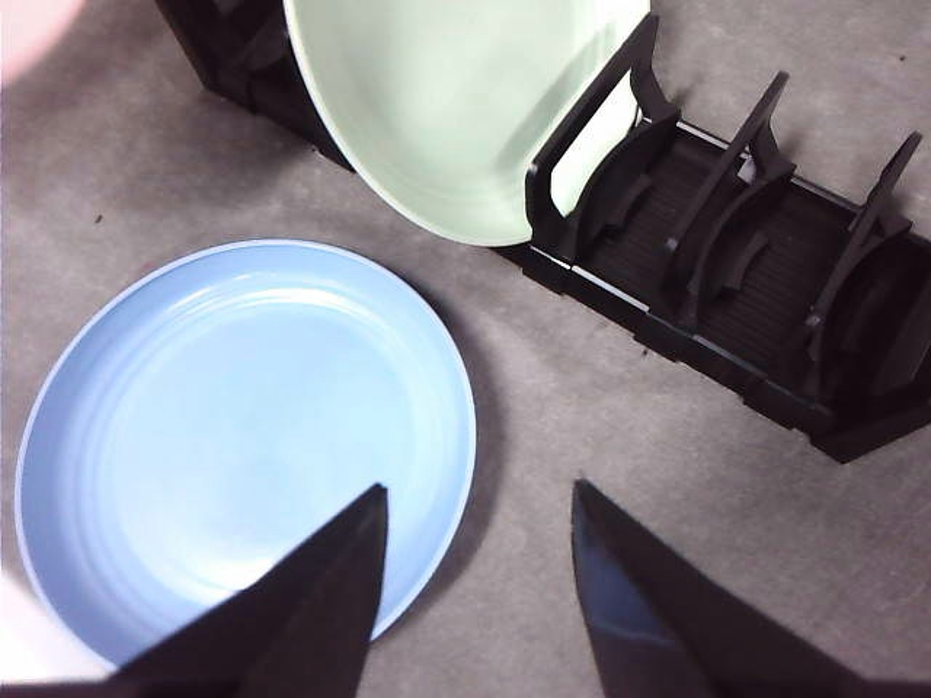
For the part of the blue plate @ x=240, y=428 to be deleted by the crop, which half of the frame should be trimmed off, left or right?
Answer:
left
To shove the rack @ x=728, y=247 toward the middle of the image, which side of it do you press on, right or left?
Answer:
right
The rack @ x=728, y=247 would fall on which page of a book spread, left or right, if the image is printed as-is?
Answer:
right
